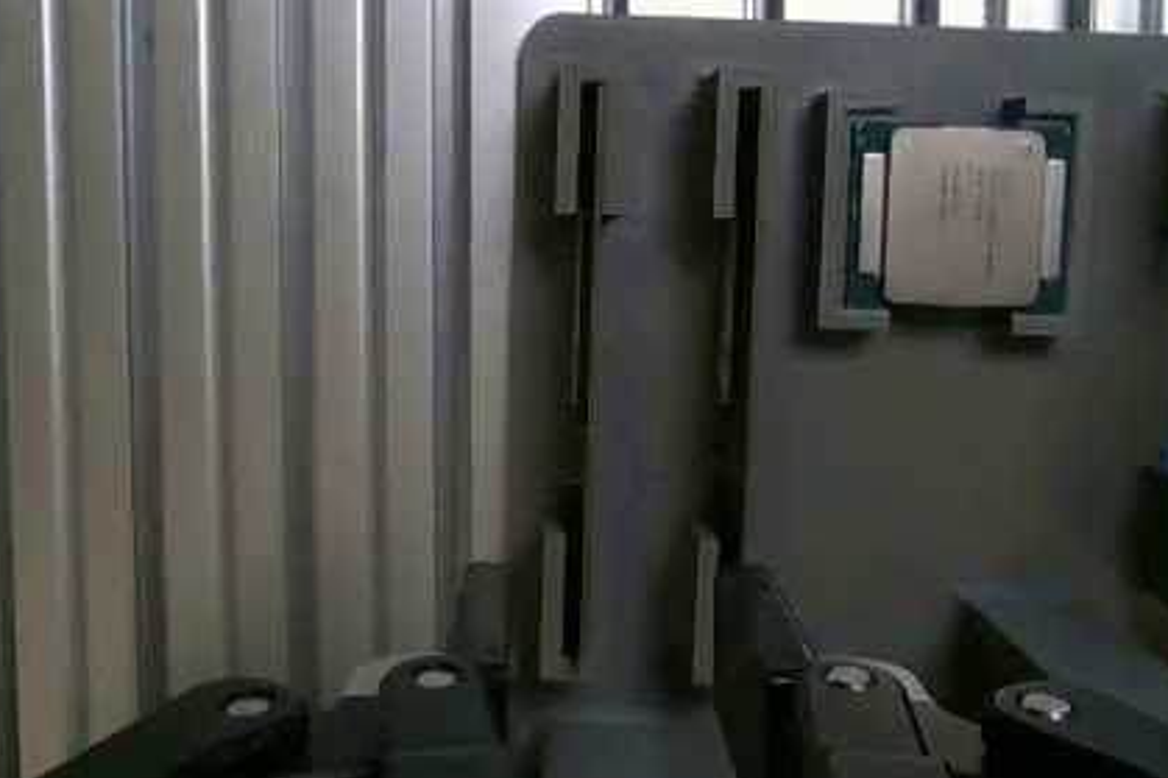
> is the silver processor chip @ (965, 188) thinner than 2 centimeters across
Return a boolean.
false
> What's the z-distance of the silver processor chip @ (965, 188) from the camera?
about 26 centimeters
